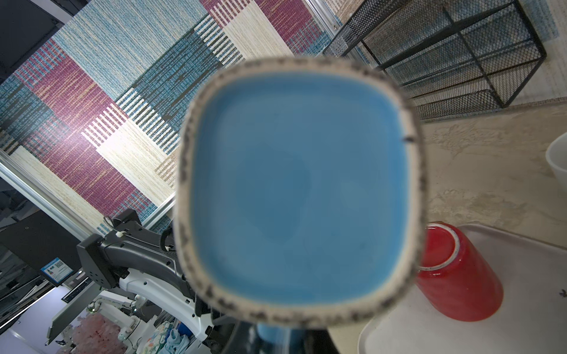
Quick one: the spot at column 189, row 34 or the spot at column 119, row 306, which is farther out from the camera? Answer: Of the spot at column 119, row 306 and the spot at column 189, row 34, the one sitting further away is the spot at column 119, row 306.
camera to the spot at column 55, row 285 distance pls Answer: The estimated depth of the spot at column 55, row 285 from the camera is 26.6 inches.
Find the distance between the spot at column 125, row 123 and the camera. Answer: The camera depth at the spot at column 125, row 123 is 24.9 inches.
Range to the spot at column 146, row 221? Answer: The distance between the camera and the spot at column 146, row 221 comes out to 26.3 inches.
